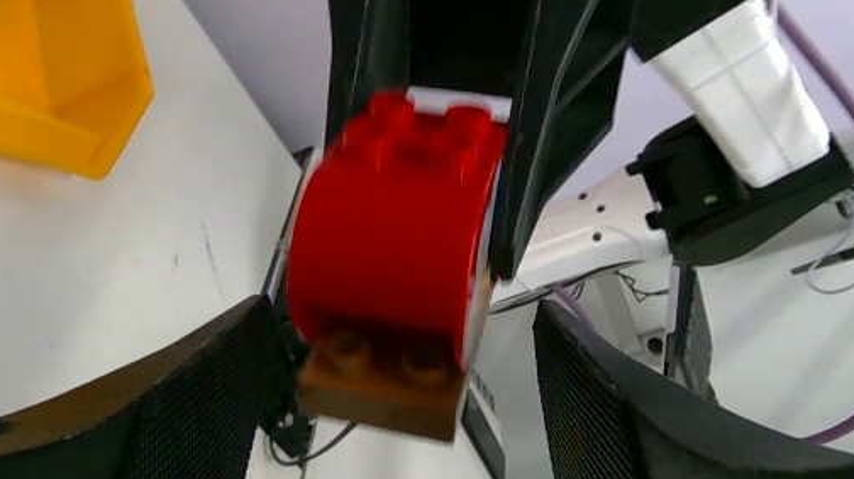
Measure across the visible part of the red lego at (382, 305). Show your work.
True size ≈ 6.0 cm
Edge pixels: (363, 421), (416, 112)
Size in the image = √((416 - 363)² + (421 - 112)²) = 314 px
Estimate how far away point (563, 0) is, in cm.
13.5
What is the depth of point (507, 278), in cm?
13.7
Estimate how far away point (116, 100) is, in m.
0.418
